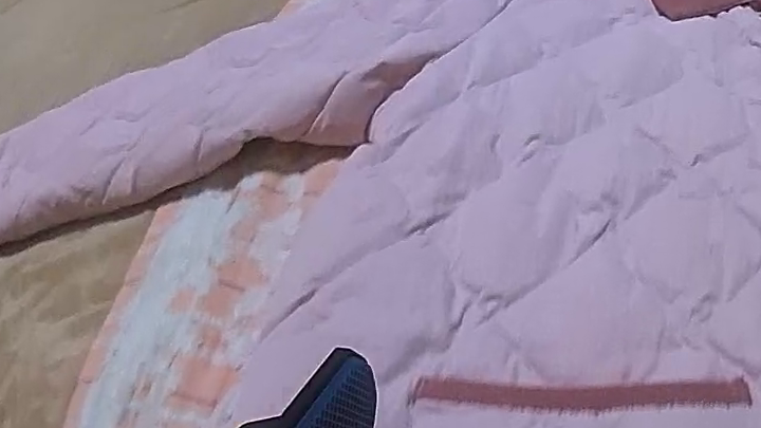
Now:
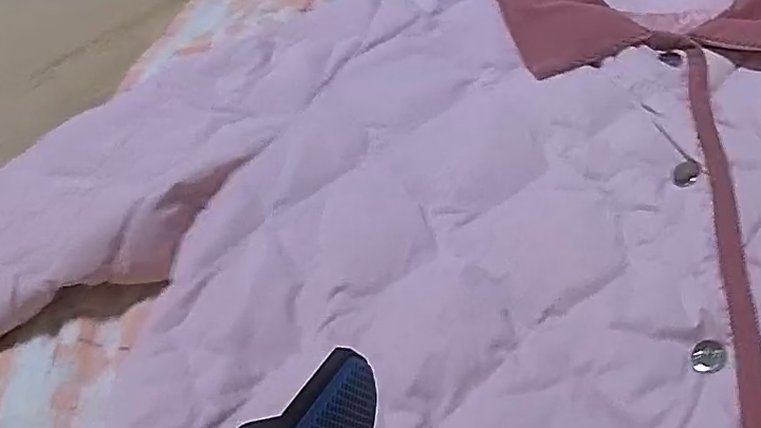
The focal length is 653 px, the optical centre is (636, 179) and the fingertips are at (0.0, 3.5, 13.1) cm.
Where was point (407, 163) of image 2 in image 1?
[576, 65]
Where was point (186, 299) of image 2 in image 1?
[394, 142]
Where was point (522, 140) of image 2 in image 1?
[664, 57]
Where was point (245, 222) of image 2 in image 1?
[443, 95]
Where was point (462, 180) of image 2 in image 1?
[621, 78]
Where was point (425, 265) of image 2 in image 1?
[599, 128]
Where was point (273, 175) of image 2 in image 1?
[464, 66]
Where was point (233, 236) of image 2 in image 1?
[434, 103]
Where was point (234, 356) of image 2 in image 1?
[445, 178]
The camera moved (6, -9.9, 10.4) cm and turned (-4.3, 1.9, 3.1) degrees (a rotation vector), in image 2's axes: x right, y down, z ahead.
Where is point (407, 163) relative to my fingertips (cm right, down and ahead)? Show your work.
Same point in image 1: (576, 65)
Lens distortion: small
Without the rotation = (576, 65) rotated by (4.3, -1.9, -3.1) degrees = (545, 17)
Shift in y = 17 - 163 = -146 px
Pixels from centre = 17 - 179 = -162 px
Depth = (focal length * move down - pixels from centre * move ahead) / shift = (653 * (-9.9) - (-162) * 10.4) / (-146) = (-6464.7 - (-1684.8)) / (-146) = -4779.9 / (-146) = 32.7 cm
Right of the camera: about -12.0 cm
Down from the camera: about -0.9 cm
Offset = (right, down, depth) - fingertips = (-12.0, -0.9, 32.7) - (0.0, 3.5, 13.1) = (-12.0, -4.4, 19.6) cm
Between the fingers? no
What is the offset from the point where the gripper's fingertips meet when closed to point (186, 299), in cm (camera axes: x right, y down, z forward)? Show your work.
Same point in image 1: (394, 142)
Lens distortion: too large to triangulate
Depth: about 25.7 cm
Right of the camera: about -21.8 cm
Down from the camera: about 5.8 cm
Offset = (right, down, depth) - fingertips = (-21.8, 5.8, 25.7) - (0.0, 3.5, 13.1) = (-21.8, 2.3, 12.6) cm
Between the fingers? no
